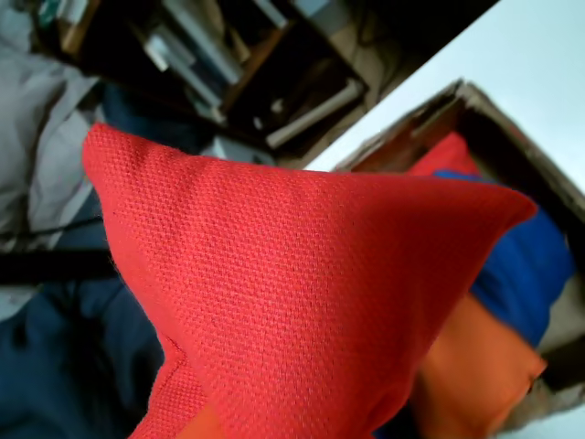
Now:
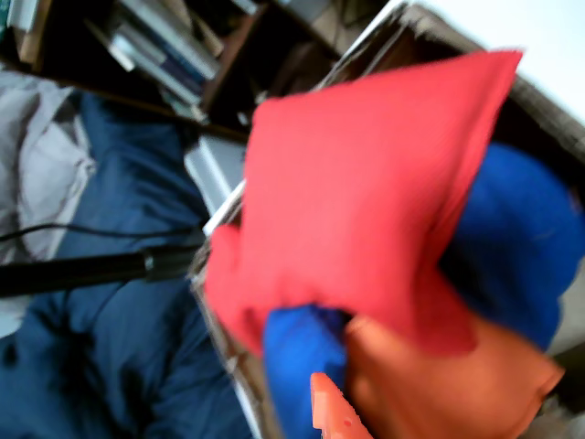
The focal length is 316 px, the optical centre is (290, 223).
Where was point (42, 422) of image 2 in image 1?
[48, 401]
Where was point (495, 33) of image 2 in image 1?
[520, 106]
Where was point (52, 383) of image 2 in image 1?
[62, 364]
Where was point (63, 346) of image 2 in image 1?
[75, 329]
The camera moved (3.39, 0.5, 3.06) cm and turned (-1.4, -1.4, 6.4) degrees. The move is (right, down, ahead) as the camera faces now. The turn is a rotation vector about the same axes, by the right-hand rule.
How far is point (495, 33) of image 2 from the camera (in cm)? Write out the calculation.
In image 1: (520, 106)
Lens distortion: small
Corrected for the turn = (520, 106) rotated by (1.4, 1.4, -6.4) degrees = (519, 69)
Disparity in y = 69 − 33 = 36 px
Pixels from centre = 69 − 223 = -154 px
Depth = (focal length × move down − pixels from centre × move ahead) ÷ disparity = (316 × 0.5 − (-154) × 3.06) ÷ 36 = (158 − (-471.24)) ÷ 36 = 629.24 ÷ 36 = 17.5 cm
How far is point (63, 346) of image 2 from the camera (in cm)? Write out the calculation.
In image 1: (75, 329)
Lens distortion: small
Corrected for the turn = (75, 329) rotated by (1.4, 1.4, -6.4) degrees = (100, 341)
Disparity in x = 100 − 63 = 37 px
Pixels from centre = 100 − 290 = -190 px
Depth = (focal length × move right − pixels from centre × move ahead) ÷ disparity = (316 × 3.39 − (-190) × 3.06) ÷ 37 = (1071.24 − (-581.4)) ÷ 37 = 1652.64 ÷ 37 = 44.7 cm
